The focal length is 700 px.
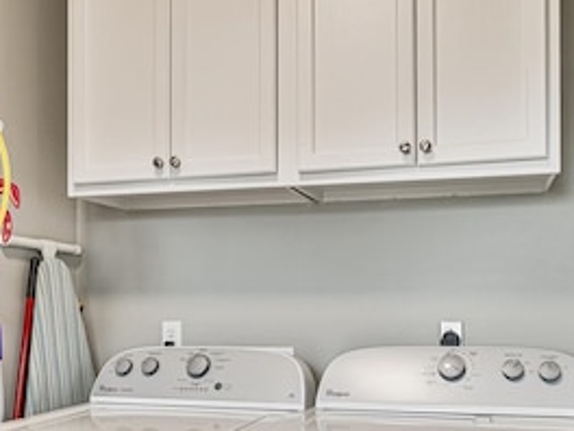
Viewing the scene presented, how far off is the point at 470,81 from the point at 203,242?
1008 mm

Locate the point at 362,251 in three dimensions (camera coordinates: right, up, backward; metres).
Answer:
(0.23, -0.12, -2.20)

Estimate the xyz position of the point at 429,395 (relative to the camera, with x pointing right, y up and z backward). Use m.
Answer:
(0.38, -0.48, -1.81)

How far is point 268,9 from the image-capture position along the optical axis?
2.00 metres

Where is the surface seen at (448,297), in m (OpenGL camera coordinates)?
(0.49, -0.25, -2.10)

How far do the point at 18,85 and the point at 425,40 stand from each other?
1239 mm

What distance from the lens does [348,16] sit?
6.34ft

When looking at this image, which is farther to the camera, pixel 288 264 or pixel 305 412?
pixel 288 264

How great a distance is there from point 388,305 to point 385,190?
14.0 inches

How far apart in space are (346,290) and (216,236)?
0.48 meters

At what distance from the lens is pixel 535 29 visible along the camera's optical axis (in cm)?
178

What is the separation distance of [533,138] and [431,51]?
343 mm

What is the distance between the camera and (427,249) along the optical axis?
7.03ft

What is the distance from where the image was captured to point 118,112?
6.90 ft

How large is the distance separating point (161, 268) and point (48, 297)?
0.39 meters

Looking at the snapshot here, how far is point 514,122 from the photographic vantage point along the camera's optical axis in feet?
5.85

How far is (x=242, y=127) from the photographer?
199 cm

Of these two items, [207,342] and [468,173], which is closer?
[468,173]

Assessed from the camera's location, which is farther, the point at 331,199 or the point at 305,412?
the point at 331,199

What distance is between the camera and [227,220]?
2.34 m

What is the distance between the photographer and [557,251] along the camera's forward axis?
2.05 meters
